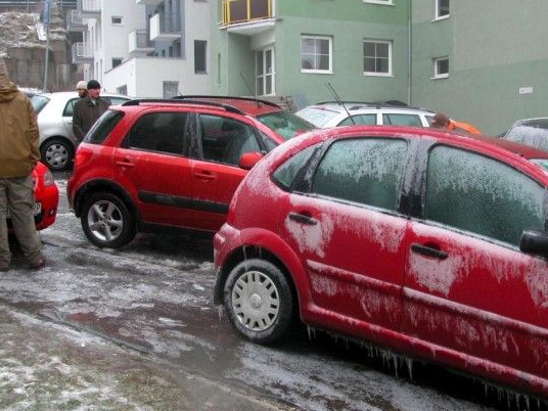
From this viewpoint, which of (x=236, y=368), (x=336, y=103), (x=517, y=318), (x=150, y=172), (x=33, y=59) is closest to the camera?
(x=517, y=318)

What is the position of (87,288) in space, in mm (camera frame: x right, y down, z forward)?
(-1605, 717, 6193)

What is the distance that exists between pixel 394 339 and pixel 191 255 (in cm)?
392

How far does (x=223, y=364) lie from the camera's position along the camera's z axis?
4605 millimetres

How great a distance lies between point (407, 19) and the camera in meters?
30.2

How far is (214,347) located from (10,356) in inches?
51.9

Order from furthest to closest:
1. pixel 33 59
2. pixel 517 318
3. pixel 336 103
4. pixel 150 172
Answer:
pixel 33 59 → pixel 336 103 → pixel 150 172 → pixel 517 318

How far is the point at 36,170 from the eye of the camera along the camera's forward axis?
753 cm

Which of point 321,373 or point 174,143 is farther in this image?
point 174,143

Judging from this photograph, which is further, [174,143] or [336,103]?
[336,103]

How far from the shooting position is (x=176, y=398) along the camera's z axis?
3.88 m

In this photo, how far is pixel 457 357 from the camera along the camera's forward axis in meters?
4.02

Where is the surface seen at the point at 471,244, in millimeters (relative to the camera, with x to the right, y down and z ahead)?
(1088, 217, 3988)

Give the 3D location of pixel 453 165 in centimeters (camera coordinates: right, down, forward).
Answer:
(106, -24, 429)

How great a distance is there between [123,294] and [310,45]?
24.2 metres

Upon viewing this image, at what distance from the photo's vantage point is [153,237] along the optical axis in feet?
28.3

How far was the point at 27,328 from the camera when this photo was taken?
4891mm

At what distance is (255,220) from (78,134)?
24.0 feet

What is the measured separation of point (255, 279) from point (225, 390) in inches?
41.9

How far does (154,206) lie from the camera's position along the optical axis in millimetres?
7430

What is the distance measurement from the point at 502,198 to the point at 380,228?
723 mm

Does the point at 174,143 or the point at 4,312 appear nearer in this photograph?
the point at 4,312

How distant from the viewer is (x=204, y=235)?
7.33 metres
